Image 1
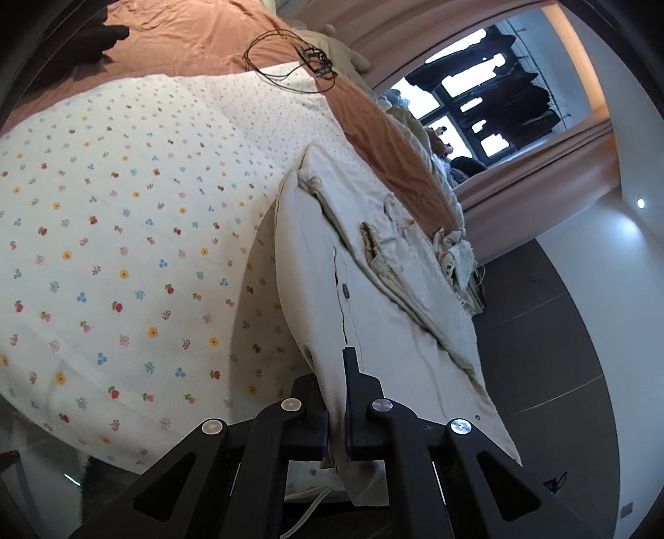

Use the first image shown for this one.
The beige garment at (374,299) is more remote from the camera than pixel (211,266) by 7.3 inches.
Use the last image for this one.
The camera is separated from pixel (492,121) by 57.3 inches.
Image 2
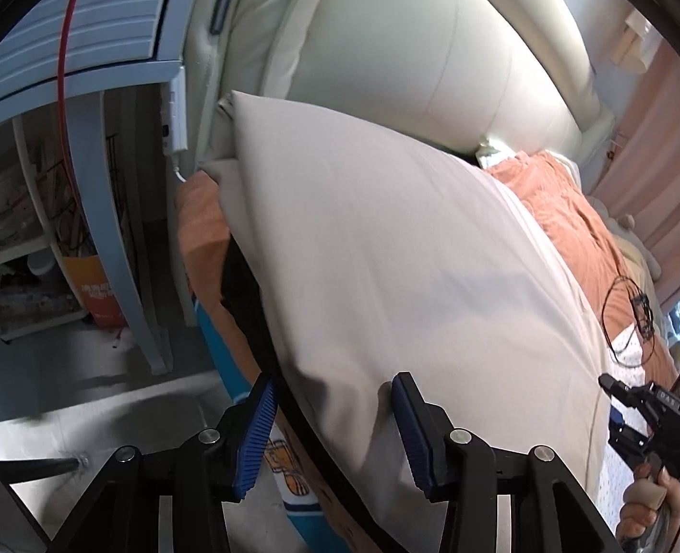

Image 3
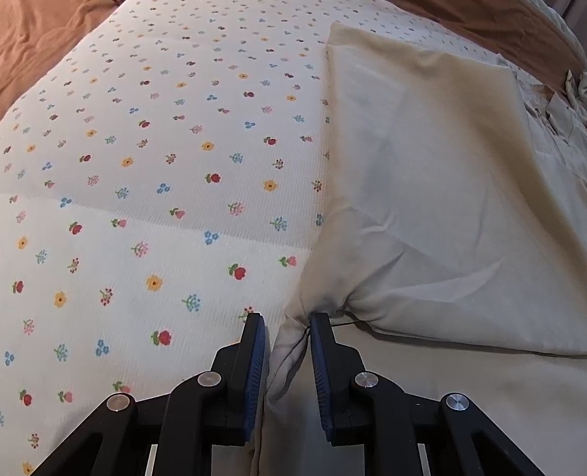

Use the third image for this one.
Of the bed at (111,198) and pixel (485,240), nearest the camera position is the bed at (111,198).
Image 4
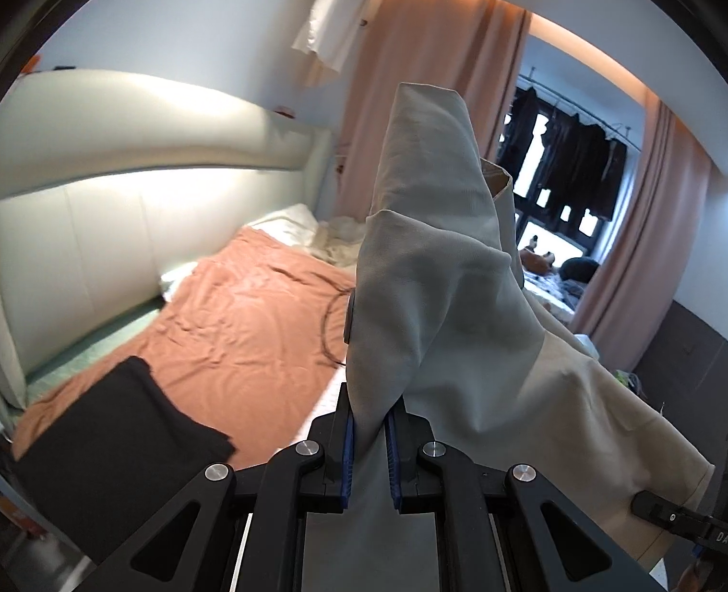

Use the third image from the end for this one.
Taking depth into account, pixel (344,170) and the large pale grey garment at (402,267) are 2.5 inches apart.
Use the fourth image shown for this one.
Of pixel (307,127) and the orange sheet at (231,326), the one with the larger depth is pixel (307,127).
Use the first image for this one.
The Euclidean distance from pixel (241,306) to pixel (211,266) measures 1.7 inches.
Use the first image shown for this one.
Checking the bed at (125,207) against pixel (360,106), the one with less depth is the bed at (125,207).
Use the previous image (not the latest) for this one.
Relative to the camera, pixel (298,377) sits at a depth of 4.2 inches.
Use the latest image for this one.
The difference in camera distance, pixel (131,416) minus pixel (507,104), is -34.1 inches.
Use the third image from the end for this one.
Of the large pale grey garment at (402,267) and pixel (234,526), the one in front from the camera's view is the large pale grey garment at (402,267).
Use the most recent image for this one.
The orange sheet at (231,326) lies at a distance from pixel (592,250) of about 113.5 inches.
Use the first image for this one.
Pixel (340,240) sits 14.6 inches from the camera.
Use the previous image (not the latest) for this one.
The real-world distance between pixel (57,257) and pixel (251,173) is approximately 4.3 inches.
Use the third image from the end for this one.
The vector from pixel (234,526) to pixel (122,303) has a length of 17.7 inches.
